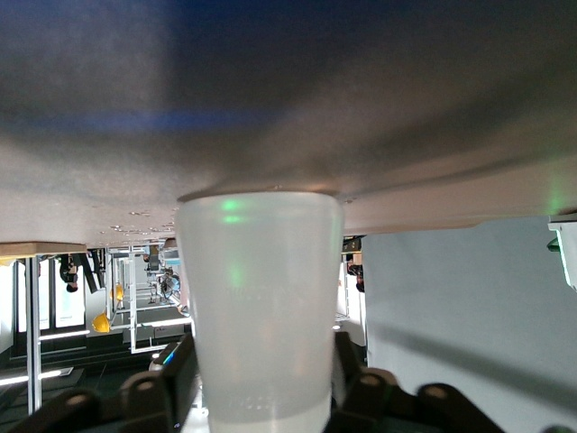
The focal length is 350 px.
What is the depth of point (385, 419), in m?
0.10
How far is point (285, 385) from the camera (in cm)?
12.2
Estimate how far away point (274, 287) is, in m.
0.12
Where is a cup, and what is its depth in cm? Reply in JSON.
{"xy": [259, 252], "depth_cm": 11.5}
